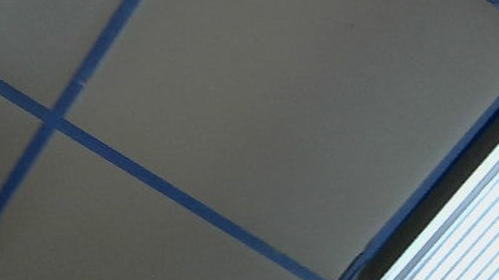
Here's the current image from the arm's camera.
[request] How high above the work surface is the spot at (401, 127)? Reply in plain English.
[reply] Measured up from the work surface, the spot at (401, 127) is at 0.0 cm.
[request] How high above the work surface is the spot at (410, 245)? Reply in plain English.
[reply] Measured up from the work surface, the spot at (410, 245) is at 1.5 cm.
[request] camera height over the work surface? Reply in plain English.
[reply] The camera is 37.4 cm above the work surface.
